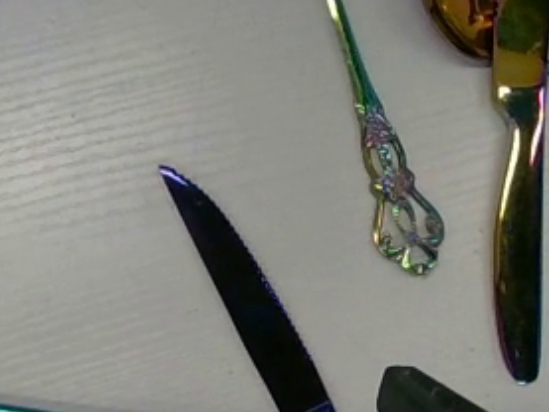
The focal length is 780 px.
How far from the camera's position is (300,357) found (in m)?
0.279

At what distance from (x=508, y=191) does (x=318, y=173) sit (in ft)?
0.227

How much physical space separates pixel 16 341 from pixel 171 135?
3.73 inches

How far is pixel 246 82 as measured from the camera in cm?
29.1

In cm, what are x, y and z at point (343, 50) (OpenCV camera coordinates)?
(2.5, -5.6, 29.4)

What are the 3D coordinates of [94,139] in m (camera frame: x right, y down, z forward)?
(-0.067, -0.024, 0.285)

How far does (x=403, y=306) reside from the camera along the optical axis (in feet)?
0.937

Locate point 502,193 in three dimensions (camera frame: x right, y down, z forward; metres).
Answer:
(0.082, -0.004, 0.291)

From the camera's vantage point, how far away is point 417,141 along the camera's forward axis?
0.293 metres

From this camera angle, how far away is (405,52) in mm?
296

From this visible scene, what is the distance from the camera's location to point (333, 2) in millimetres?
295

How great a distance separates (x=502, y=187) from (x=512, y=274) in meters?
0.032

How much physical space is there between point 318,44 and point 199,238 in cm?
8.4

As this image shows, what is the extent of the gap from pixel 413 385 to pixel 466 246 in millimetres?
166

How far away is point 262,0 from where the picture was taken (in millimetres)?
295

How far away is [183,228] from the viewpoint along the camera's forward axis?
0.283m

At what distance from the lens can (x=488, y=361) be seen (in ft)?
0.937

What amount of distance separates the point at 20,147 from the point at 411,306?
0.507ft
